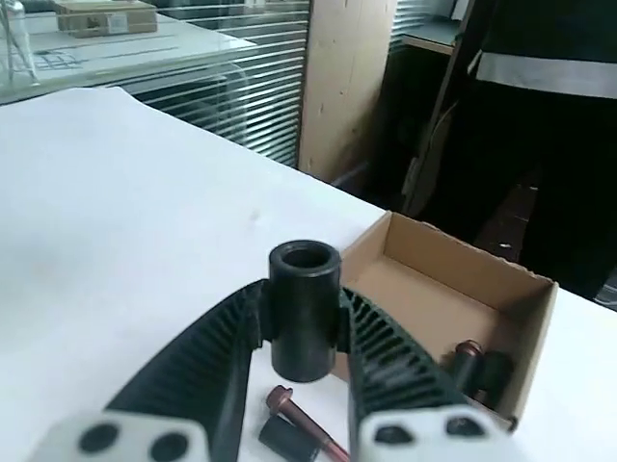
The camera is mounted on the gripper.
### How much more remote from the camera is the spot at pixel column 482, row 37 than the spot at pixel column 176, row 282, in cm? No need to be exact.
Depth difference is 60 centimetres.

### between the spot at pixel column 273, row 94 and the sleeve @ column 304, row 290 which is further from camera
The spot at pixel column 273, row 94 is deeper.

### The spot at pixel column 496, row 158 — depth, in cm? No need to be exact.
83 centimetres, roughly.

### Has the spot at pixel column 61, row 337 got more than 20 centimetres of space between it and the camera? (yes/no)
Yes.

### Between the spot at pixel column 357, row 73 and the spot at pixel column 257, row 89, which is nearer the lens?
The spot at pixel column 257, row 89 is nearer the lens.

